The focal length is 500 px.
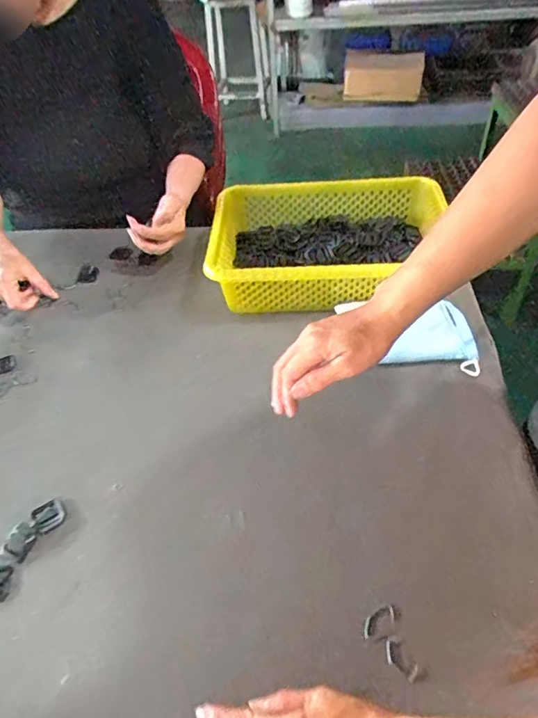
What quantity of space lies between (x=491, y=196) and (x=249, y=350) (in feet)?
1.23

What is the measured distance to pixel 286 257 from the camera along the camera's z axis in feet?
2.60

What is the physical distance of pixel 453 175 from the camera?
5.878ft

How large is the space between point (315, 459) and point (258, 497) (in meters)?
0.08

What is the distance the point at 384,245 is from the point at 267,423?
37.2 cm

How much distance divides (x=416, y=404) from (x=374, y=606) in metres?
0.25

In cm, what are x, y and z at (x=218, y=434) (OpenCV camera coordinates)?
(-6.0, 8.9, 59.4)

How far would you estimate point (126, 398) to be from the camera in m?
0.65

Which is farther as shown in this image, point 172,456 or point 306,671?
point 172,456

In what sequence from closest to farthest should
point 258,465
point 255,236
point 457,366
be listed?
1. point 258,465
2. point 457,366
3. point 255,236

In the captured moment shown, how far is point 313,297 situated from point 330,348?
283mm

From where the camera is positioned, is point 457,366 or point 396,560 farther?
point 457,366

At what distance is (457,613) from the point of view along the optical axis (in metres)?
0.43

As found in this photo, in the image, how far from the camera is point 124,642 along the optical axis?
43.6 centimetres

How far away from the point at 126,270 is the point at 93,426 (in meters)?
0.32

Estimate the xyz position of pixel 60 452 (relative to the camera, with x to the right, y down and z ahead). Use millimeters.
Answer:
(-242, 108, 581)

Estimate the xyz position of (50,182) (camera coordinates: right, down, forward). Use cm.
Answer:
(-48.9, -39.4, 112.0)

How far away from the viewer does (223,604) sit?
0.46 meters

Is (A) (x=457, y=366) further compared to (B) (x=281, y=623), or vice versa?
(A) (x=457, y=366)

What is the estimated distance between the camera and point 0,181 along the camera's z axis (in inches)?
39.73

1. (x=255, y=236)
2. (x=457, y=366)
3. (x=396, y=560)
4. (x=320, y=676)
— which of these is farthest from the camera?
(x=255, y=236)

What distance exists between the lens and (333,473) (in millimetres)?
548

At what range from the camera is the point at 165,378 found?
0.67 meters
